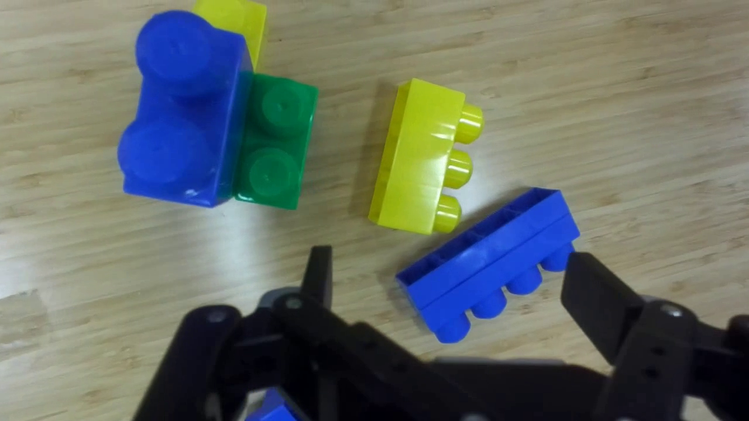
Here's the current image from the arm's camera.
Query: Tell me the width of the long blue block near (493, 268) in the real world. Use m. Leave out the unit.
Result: 0.056
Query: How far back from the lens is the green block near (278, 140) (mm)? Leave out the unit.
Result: 205
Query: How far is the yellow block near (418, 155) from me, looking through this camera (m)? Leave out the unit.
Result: 0.265
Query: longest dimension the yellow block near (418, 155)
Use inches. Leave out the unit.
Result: 3.6
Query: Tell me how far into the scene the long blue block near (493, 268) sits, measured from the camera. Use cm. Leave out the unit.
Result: 28.1
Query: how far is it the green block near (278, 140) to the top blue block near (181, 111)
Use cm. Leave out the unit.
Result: 5.6
